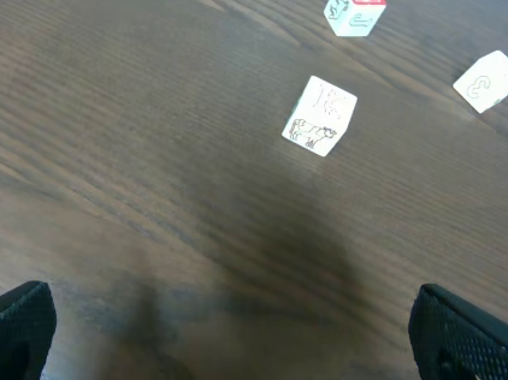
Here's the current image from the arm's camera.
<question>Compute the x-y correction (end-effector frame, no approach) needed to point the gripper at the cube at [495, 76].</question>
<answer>19.2 centimetres right and 0.8 centimetres up</answer>
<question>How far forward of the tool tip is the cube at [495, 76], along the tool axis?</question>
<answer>20.9 centimetres</answer>
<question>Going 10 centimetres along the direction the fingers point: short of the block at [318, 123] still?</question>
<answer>yes</answer>
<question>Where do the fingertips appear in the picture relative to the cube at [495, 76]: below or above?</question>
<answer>below</answer>
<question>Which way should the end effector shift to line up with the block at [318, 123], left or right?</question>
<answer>right</answer>
